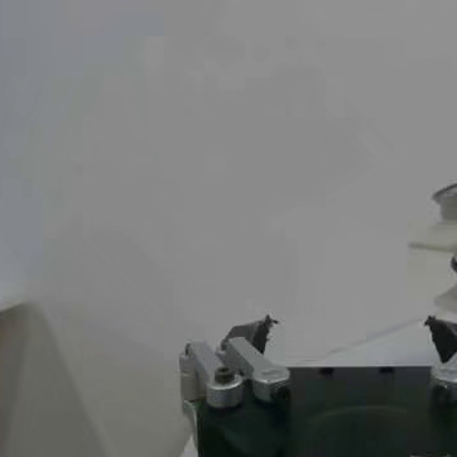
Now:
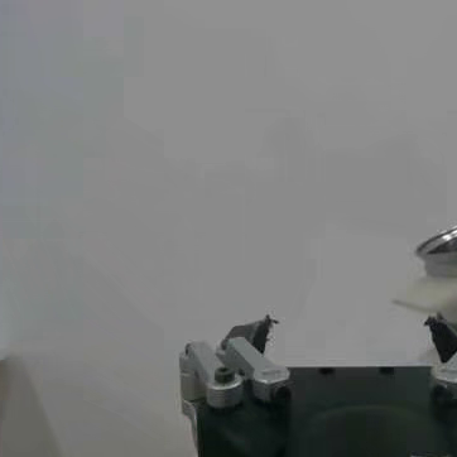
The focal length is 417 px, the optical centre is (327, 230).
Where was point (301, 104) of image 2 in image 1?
[314, 52]
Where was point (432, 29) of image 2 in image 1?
out of view
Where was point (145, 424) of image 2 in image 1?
[161, 370]
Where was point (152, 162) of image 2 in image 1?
[163, 111]
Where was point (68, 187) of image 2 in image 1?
[80, 137]
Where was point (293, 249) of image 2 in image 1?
[305, 201]
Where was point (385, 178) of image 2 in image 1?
[399, 131]
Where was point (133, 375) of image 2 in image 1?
[148, 323]
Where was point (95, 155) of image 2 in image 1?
[106, 104]
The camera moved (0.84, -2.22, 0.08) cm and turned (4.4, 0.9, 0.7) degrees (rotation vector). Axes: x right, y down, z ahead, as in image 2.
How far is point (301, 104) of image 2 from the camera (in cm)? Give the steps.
Same point in image 1: (314, 52)
Lens distortion: small
With the camera's turn undone = (314, 52) rotated by (-4.4, -0.9, -0.7) degrees = (306, 89)
Shift in y = 89 - 104 = -15 px
Pixels from centre = 89 - 230 = -141 px
Depth = (focal length * move down - pixels from centre * move ahead) / shift = (417 * (-2.22) - (-141) * 0.08) / (-15) = (-925.74 - (-11.28)) / (-15) = -914.46 / (-15) = 61.0 cm
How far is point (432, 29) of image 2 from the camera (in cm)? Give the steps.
Same point in image 1: out of view, so can't triangulate
Depth ~ 59.6 cm
